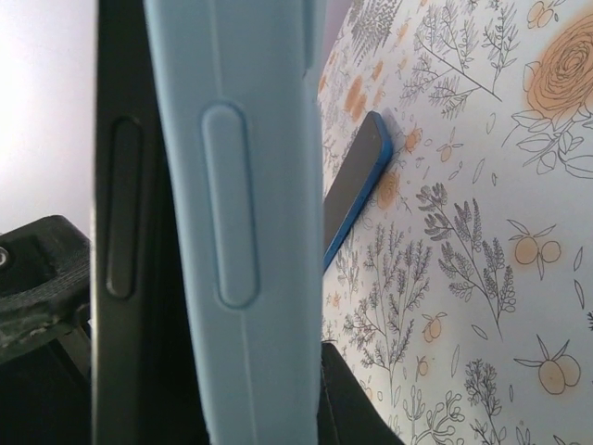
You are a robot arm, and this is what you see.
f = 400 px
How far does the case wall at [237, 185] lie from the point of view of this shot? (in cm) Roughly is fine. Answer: 5
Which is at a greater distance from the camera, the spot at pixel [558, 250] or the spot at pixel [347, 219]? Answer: spot at pixel [347, 219]
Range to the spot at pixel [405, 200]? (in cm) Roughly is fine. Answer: 26
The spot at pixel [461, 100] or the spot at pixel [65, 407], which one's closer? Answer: spot at pixel [65, 407]
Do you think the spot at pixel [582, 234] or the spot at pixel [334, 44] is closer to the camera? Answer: spot at pixel [582, 234]
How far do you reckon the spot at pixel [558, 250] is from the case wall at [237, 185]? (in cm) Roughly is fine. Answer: 14
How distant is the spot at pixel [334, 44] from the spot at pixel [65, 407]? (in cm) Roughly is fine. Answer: 59
